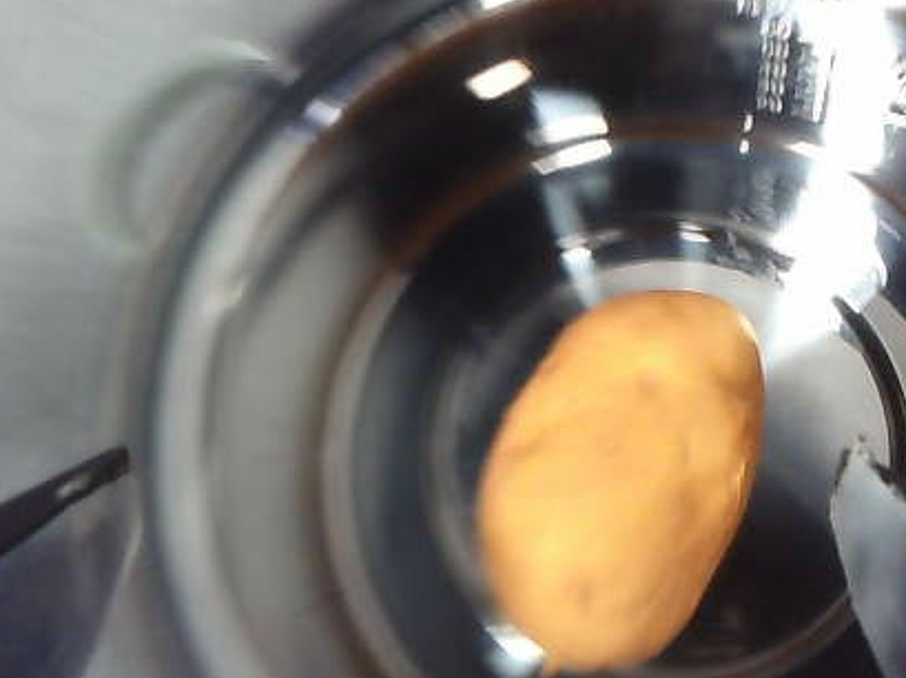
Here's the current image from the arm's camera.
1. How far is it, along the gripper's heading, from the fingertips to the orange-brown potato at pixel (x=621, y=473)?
Close to 7.2 centimetres.
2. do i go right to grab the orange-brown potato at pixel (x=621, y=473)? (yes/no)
Yes.
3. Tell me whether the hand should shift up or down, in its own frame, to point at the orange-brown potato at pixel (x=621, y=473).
It's down in the gripper's frame.
